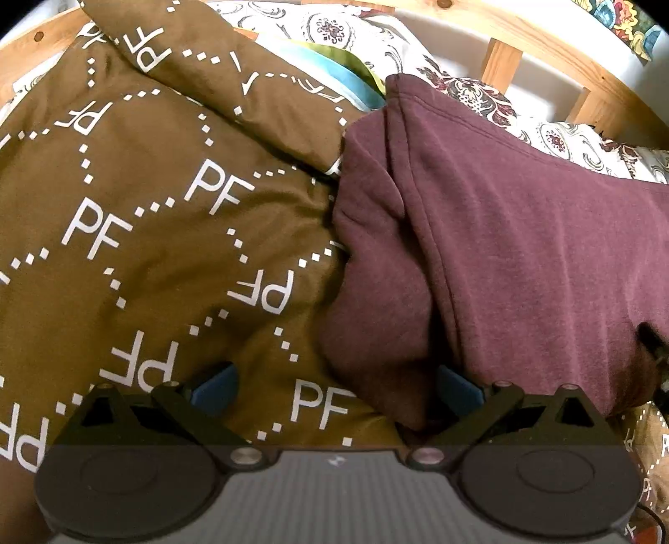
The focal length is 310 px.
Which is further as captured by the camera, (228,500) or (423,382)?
(423,382)

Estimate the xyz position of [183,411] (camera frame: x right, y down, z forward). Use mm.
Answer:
(-44, 34, 76)

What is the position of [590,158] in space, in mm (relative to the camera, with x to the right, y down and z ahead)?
(362, -190, 311)

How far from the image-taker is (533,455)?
51 mm

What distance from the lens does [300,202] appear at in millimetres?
194

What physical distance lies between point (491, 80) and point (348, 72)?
0.290m

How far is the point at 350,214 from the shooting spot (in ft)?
0.598

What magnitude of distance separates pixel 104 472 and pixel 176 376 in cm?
8.8

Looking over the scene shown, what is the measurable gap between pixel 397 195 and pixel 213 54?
13.9 centimetres

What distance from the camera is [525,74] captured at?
337mm

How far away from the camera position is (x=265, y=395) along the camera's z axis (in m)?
0.152

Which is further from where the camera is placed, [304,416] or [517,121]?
[517,121]

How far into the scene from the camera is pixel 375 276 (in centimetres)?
16.2

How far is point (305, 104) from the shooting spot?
173 millimetres

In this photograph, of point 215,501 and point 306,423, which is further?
point 306,423

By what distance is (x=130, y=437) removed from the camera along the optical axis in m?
0.056

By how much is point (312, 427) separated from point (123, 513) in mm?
125
